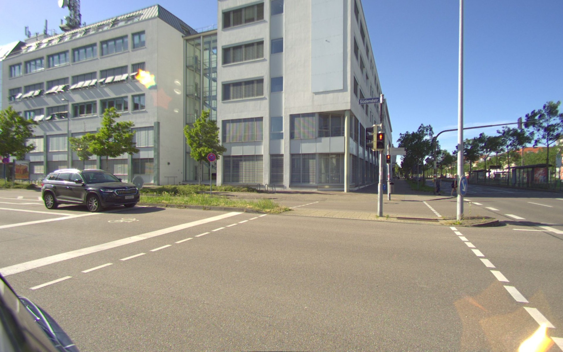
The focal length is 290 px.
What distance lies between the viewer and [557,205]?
14.9 metres

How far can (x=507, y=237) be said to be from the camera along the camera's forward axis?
690 centimetres

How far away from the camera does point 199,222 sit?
363 inches

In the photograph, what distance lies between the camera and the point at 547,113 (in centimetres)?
3013

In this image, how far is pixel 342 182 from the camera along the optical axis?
26.7 meters

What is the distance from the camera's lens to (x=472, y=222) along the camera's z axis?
858 cm

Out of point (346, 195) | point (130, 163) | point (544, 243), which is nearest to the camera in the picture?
point (544, 243)

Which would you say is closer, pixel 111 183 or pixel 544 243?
pixel 544 243

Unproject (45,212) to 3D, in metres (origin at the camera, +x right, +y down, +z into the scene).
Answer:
(-9.38, 1.47, 11.87)

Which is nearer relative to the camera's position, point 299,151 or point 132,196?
point 132,196

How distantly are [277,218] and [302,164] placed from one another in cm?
1660

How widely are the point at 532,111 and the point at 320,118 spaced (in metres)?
23.2

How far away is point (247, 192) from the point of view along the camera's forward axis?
23.7 m

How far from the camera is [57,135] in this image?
3960cm

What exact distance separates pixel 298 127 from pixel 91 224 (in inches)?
780

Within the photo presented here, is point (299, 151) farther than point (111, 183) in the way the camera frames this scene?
Yes

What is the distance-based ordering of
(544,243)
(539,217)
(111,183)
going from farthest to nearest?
(111,183) > (539,217) > (544,243)

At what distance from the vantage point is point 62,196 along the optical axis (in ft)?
39.8

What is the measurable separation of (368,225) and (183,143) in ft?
105

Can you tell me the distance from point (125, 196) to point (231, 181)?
57.2 ft

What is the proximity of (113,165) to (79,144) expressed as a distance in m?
5.05

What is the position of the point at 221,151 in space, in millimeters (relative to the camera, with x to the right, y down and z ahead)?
(-4810, -1951, 25170)

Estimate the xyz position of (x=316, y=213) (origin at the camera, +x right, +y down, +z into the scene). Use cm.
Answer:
(148, 142, 1098)
